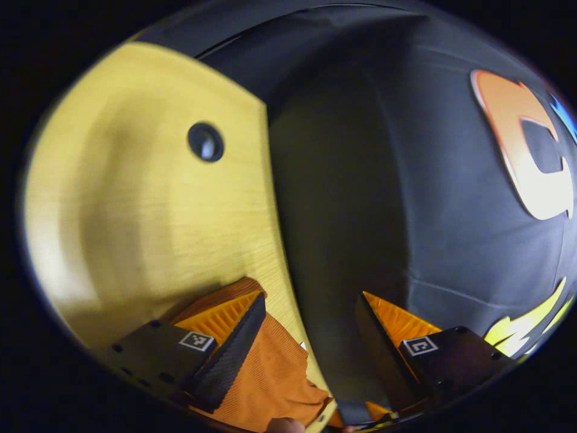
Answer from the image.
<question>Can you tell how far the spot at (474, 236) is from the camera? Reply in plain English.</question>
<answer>The camera sees the spot at (474, 236) at a depth of 145 mm.</answer>
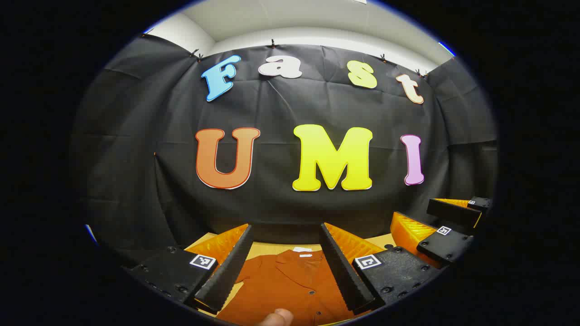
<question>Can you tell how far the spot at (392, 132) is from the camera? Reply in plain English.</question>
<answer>The camera sees the spot at (392, 132) at a depth of 559 mm.</answer>
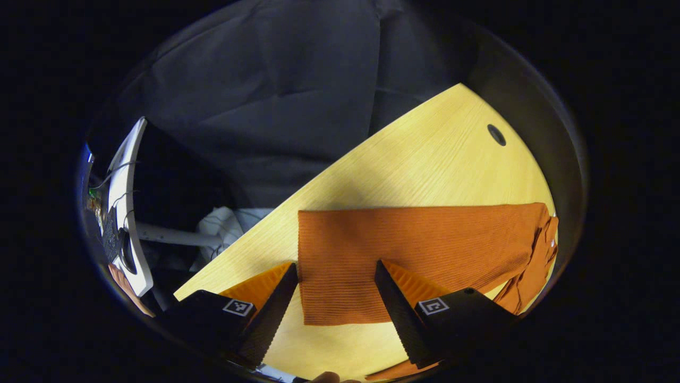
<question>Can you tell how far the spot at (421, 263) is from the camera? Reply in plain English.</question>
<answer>The camera sees the spot at (421, 263) at a depth of 139 mm.</answer>
